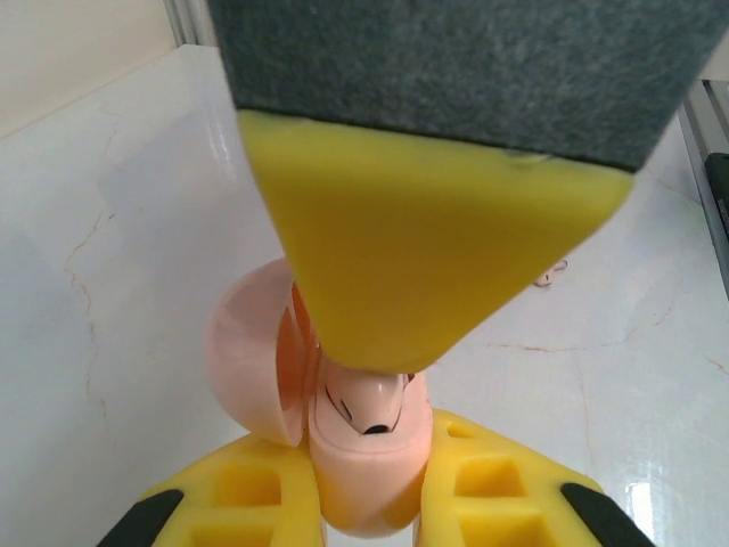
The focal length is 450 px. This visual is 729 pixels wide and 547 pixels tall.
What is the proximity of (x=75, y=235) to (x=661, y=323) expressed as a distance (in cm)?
44.5

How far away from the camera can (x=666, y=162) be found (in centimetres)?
42.5

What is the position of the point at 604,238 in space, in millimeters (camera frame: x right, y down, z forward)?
(187, -27, 349)

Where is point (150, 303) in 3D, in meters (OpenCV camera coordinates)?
(-0.150, 0.022, 0.312)

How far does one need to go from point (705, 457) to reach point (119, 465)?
301 millimetres

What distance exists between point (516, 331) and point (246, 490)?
245 millimetres

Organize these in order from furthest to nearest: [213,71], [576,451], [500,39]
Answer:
[213,71], [576,451], [500,39]

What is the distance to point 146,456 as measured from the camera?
23.4 cm

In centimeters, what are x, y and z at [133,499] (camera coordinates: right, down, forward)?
(-11.4, 11.2, 21.8)

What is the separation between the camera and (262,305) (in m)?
0.074

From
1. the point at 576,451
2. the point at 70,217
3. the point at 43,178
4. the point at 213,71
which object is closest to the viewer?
the point at 576,451

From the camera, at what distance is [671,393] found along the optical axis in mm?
252

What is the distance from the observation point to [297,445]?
7.3 centimetres

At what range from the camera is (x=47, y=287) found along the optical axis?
0.326 metres

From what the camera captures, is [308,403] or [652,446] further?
[652,446]

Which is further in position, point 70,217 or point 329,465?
point 70,217

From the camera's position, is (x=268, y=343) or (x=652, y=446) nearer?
(x=268, y=343)

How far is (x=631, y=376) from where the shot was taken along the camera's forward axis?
26.0 centimetres

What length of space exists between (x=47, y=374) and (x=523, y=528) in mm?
306

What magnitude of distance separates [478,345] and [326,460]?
8.89 inches

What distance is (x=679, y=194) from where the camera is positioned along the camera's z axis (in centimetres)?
38.8

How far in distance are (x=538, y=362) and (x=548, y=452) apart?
5.6 cm

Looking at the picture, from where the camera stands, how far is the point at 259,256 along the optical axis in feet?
1.128
